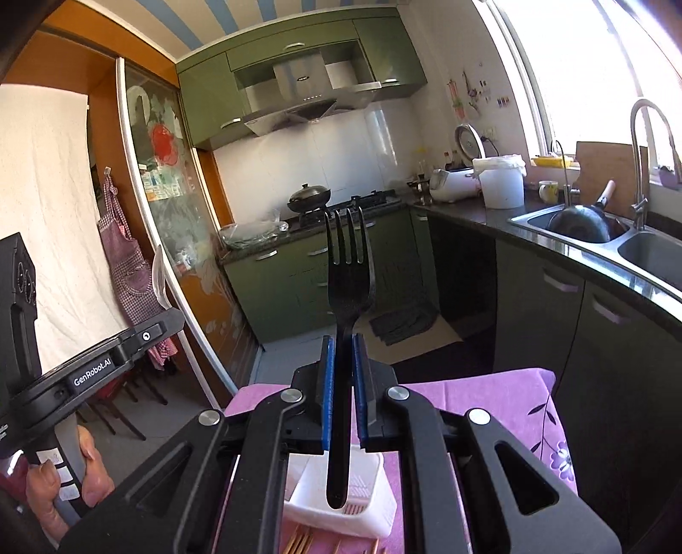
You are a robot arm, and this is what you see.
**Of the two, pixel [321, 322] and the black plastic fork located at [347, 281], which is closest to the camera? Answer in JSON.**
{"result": "black plastic fork located at [347, 281]"}

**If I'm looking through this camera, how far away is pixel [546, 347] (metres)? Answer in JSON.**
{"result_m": 0.61}

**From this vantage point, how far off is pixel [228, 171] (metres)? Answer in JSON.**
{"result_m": 1.92}

